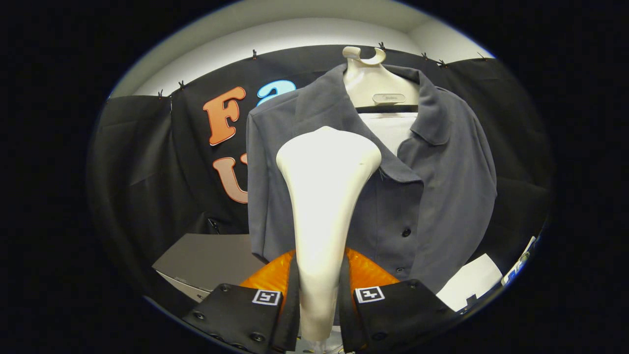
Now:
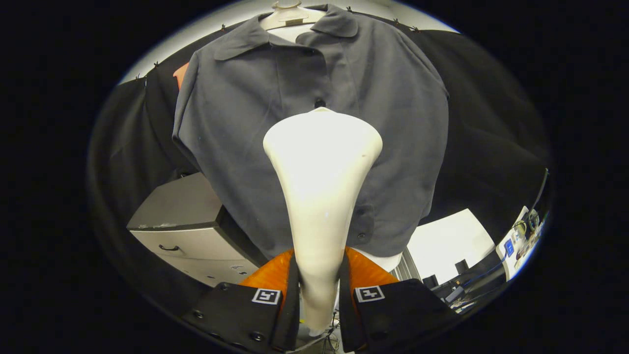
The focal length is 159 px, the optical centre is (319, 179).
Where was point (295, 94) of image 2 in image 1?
[392, 219]
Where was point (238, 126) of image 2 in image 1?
hidden
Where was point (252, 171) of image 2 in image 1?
hidden
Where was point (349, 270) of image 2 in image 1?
on the gripper
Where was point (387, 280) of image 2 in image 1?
on the gripper
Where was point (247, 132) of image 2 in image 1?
hidden
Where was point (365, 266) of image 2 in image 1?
on the gripper
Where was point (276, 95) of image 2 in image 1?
[373, 219]
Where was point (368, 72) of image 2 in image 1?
[453, 185]
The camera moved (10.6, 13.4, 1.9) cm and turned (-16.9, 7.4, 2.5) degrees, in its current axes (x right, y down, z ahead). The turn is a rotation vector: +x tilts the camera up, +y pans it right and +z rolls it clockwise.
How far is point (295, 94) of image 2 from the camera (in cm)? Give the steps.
Same point in image 1: (392, 219)
Lens distortion: too large to triangulate
Depth by eye ≈ 18.9 cm
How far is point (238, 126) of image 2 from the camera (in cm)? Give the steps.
Same point in image 1: hidden, so can't triangulate
Depth by eye ≈ 20.0 cm
